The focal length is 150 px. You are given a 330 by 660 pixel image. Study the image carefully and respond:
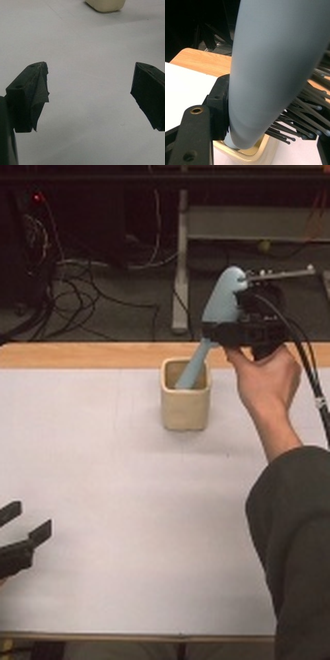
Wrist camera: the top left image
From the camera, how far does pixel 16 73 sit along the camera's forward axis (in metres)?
0.182

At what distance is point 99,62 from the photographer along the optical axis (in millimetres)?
221

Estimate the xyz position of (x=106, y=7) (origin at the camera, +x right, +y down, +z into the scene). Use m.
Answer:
(0.054, -0.164, 0.328)

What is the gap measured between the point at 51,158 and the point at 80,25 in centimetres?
23.8

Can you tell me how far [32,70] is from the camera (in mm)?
93

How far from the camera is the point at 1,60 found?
0.193 metres

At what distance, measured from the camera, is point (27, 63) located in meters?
0.197

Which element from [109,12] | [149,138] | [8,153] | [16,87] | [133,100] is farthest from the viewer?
[109,12]

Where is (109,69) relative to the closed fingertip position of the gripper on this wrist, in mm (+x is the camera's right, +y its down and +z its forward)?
(34, -15, 106)

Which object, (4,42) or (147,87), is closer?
(147,87)

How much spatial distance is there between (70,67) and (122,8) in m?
0.268

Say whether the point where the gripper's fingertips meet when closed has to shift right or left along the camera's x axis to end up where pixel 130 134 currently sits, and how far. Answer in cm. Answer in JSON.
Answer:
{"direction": "right", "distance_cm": 4.4}

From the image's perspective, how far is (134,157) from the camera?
5.41 inches

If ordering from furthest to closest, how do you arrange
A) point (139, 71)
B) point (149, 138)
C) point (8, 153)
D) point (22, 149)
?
point (149, 138) → point (22, 149) → point (139, 71) → point (8, 153)

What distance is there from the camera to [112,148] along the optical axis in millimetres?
140

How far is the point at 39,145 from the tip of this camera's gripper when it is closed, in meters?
0.078

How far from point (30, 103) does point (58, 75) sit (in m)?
0.113

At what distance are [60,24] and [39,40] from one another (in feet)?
0.210

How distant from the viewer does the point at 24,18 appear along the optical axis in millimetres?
272

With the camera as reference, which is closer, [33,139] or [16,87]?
[16,87]

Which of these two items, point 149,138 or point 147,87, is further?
point 149,138

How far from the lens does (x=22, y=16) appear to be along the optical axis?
0.904 ft

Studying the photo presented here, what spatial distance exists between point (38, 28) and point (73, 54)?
0.285 ft

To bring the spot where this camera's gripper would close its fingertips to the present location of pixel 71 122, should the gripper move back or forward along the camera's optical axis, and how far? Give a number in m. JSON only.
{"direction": "forward", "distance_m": 0.043}

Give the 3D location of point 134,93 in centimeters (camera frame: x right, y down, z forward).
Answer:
(3.8, 0.8, 10.8)

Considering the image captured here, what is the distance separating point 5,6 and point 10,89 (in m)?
0.290

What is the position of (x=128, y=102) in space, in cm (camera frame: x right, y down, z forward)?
(5.5, 2.4, 17.9)
